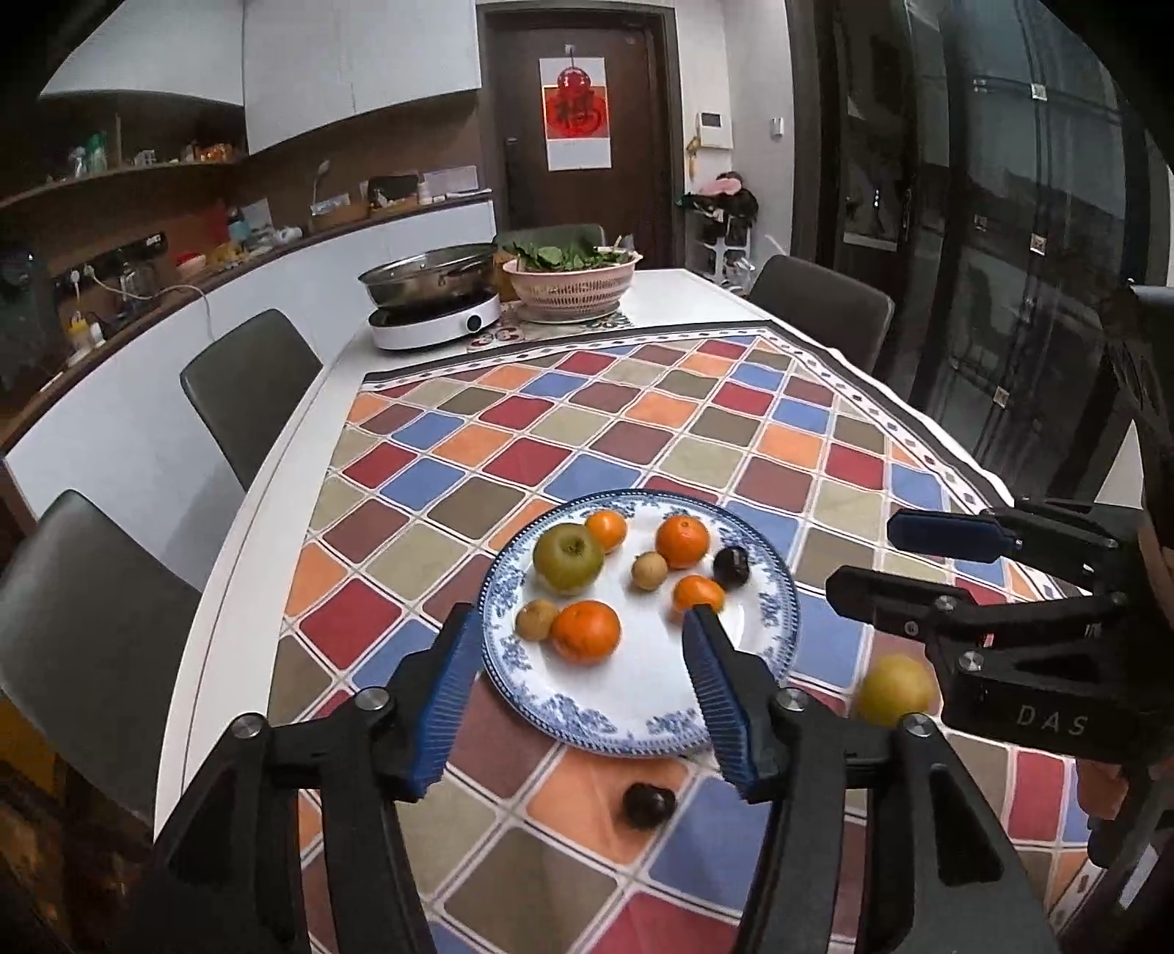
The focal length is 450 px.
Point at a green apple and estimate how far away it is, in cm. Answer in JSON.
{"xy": [569, 558], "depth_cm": 28.4}
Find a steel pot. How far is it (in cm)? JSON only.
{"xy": [434, 294], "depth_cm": 65.8}
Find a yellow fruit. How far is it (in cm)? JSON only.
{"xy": [896, 690], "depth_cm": 18.8}
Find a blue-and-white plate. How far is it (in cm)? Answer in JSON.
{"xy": [646, 705], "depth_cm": 23.8}
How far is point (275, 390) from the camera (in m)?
0.71
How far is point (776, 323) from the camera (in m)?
0.74
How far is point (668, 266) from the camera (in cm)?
215.0
